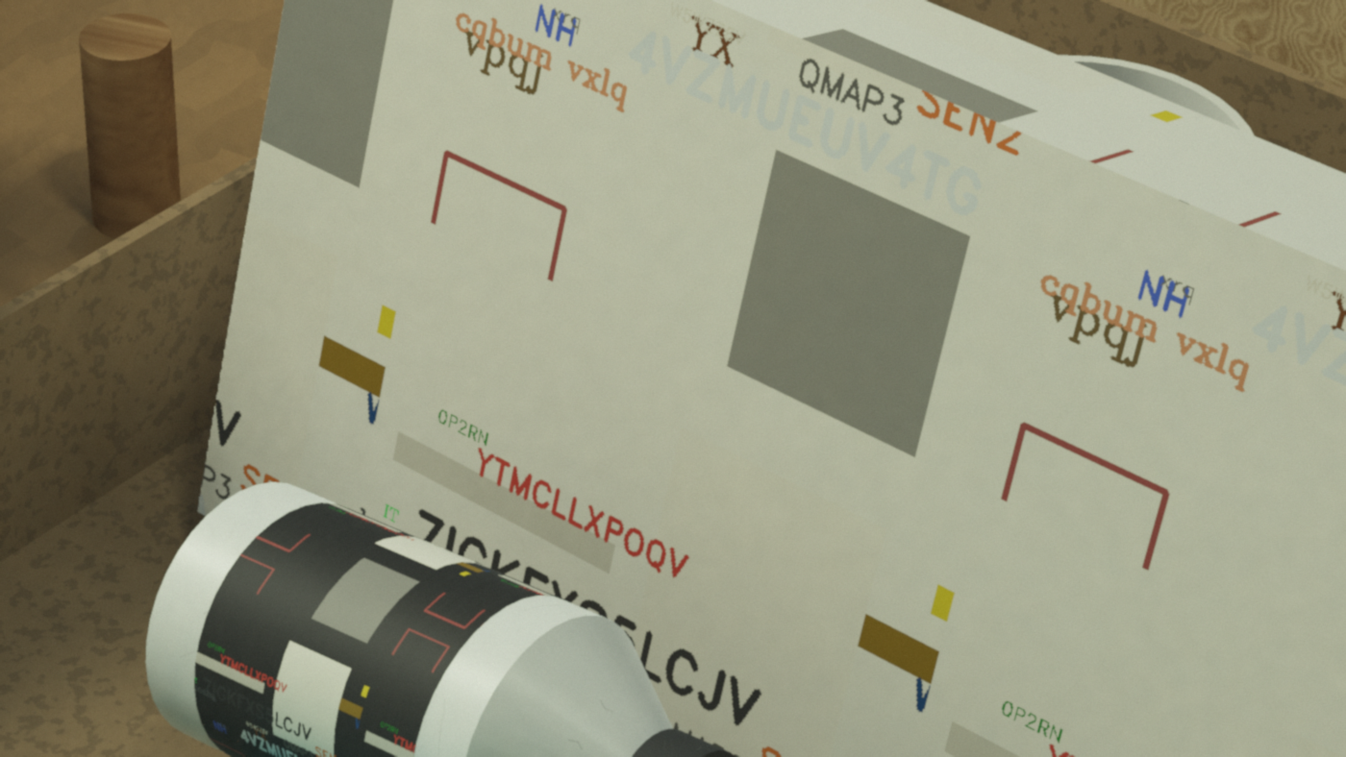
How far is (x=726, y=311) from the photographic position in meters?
0.87

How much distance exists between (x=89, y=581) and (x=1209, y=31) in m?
0.48

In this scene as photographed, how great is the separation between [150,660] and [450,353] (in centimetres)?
11.6

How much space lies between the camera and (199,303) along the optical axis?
1.01 meters

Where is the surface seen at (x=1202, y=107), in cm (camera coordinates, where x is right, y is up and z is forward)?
(14.3, 7.3, 103.7)

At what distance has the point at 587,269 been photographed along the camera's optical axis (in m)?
0.89

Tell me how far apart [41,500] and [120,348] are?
0.145 feet

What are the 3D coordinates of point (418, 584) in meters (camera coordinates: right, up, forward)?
(-0.055, -0.044, 0.825)

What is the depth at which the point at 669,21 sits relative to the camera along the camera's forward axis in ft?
2.82

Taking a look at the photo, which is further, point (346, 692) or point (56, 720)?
point (56, 720)

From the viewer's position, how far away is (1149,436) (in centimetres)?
80.8

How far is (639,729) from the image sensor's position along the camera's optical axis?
80.4 centimetres

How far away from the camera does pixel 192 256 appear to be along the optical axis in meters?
1.00

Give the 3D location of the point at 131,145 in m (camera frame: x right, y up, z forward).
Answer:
(-0.154, 0.066, 1.094)

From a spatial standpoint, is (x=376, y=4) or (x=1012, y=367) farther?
(x=376, y=4)

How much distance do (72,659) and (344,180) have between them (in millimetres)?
140

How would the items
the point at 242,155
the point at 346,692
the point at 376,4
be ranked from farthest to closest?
the point at 242,155
the point at 376,4
the point at 346,692

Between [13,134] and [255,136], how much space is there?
72 mm

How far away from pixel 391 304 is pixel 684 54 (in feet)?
0.37

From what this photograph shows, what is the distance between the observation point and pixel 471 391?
918 mm

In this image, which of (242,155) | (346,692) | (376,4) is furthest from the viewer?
(242,155)

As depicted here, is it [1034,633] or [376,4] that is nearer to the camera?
[1034,633]

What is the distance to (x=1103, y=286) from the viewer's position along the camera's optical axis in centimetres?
80.7
